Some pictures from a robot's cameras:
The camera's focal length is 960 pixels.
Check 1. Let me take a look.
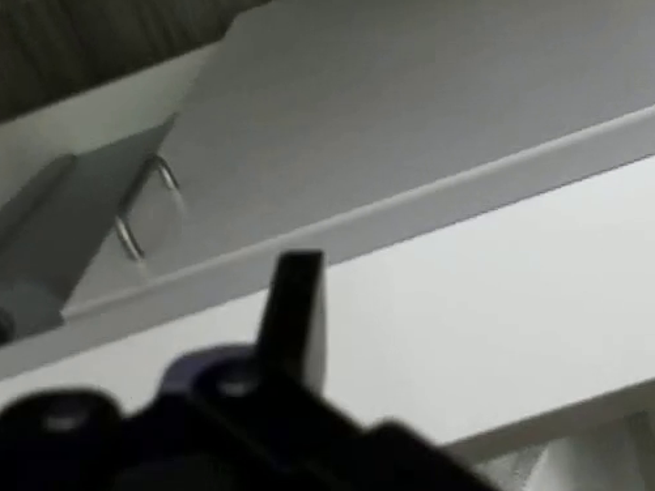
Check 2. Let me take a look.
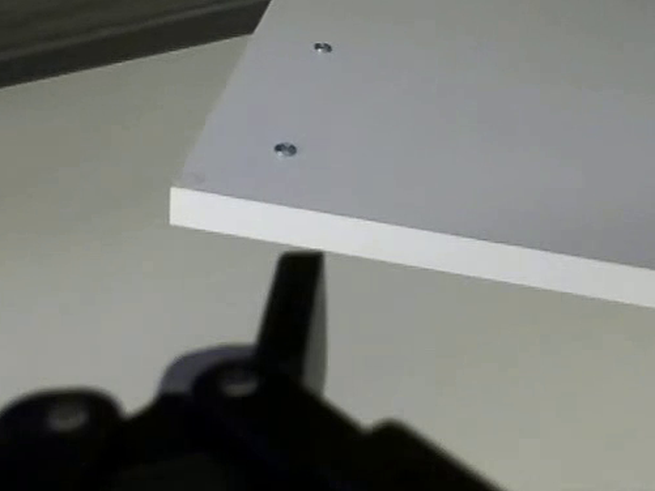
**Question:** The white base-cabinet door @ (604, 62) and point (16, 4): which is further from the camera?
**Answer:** Point (16, 4)

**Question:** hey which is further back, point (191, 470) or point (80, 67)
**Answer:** Point (80, 67)

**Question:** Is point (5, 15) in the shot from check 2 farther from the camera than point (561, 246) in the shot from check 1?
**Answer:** Yep

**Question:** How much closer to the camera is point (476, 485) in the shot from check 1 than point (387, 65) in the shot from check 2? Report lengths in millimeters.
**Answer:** 404 mm

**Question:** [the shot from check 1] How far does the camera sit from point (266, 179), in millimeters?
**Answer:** 625 mm

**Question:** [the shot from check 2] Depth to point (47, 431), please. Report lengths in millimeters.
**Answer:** 107 mm

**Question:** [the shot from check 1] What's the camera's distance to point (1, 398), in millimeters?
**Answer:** 520 mm

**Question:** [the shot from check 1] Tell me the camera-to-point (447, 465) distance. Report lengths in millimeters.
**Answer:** 94 mm

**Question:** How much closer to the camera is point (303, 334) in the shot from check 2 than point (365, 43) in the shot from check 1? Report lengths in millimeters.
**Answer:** 707 mm

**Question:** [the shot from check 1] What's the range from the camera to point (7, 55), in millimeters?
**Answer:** 1402 mm

